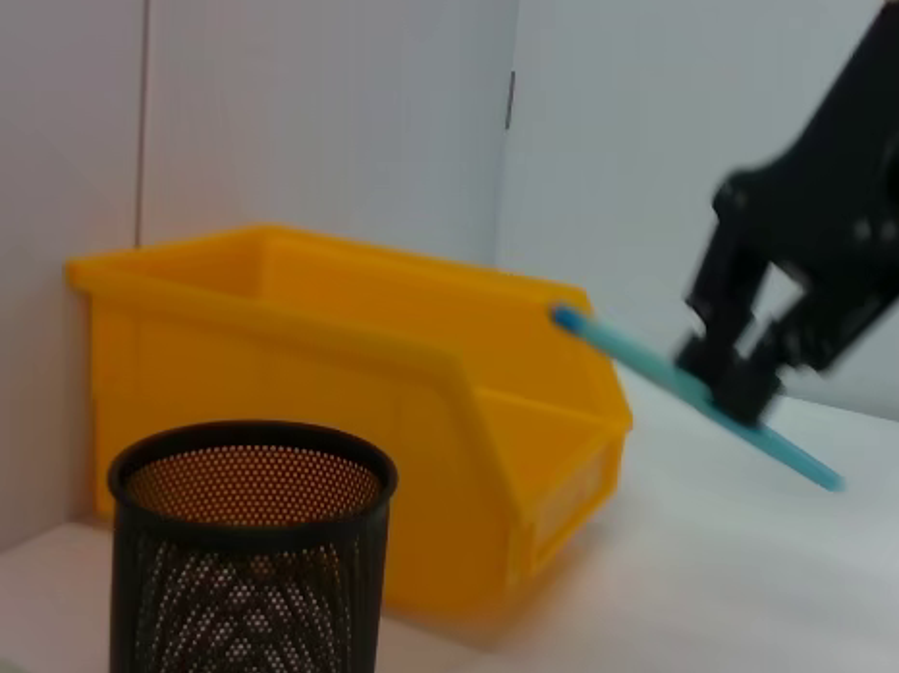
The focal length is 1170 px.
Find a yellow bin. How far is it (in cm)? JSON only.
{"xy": [435, 359], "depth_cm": 44.9}
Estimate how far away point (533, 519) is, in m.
0.467
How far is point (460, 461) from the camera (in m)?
0.455
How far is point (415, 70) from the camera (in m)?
0.749
